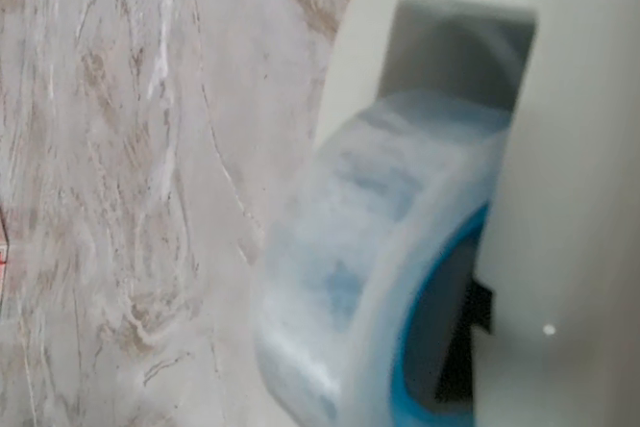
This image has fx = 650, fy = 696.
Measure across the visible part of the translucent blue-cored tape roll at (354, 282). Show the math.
Physical size ≈ 2.4 cm
Opposite edges: (259, 289), (461, 308)
Size in the image = √((461 - 259)² + (308 - 289)²) = 203 px
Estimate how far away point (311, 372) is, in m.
0.07
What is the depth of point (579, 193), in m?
0.06
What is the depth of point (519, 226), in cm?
6.7
